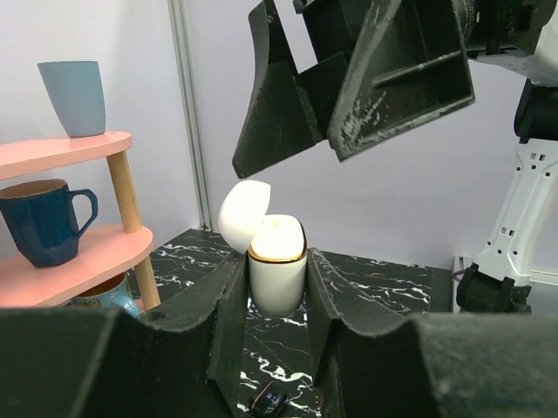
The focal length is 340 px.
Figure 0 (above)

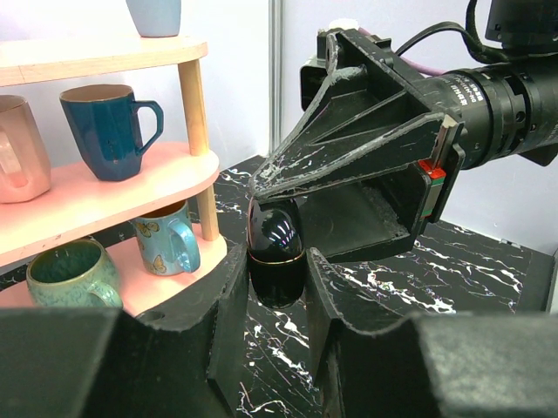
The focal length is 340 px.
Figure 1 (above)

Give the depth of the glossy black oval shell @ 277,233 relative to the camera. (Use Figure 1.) Approximately 12.6cm
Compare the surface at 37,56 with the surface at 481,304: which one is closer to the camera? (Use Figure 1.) The surface at 37,56
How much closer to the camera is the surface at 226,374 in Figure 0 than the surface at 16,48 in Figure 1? 27.3cm
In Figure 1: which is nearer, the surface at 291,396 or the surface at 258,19 The surface at 291,396
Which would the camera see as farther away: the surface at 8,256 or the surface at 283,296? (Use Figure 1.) The surface at 8,256
